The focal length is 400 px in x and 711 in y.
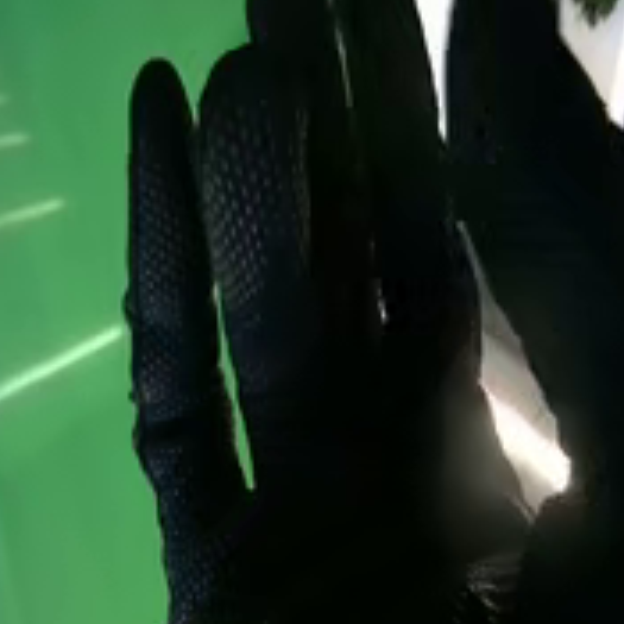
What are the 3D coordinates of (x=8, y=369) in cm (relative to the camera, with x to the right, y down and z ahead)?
(-50.0, 5.4, 67.9)

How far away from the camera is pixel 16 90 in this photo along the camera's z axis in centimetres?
63.5

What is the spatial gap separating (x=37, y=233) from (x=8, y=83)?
13.0 centimetres

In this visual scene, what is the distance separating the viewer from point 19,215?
2.141 ft

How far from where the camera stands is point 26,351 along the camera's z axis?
688mm

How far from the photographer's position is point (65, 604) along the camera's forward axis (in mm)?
768

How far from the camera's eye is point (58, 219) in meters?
0.68

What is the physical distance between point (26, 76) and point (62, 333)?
0.769ft

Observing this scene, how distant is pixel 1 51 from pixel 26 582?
1.668 feet

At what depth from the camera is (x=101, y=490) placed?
77.2 centimetres

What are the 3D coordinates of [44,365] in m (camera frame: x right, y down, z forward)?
(-0.454, 0.052, 0.697)

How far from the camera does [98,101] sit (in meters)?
0.68

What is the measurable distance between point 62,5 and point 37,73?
0.234 feet

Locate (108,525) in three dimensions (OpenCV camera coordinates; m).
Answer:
(-0.393, 0.234, 0.787)

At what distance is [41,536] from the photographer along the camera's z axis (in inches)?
29.06

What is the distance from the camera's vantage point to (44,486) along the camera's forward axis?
730 millimetres
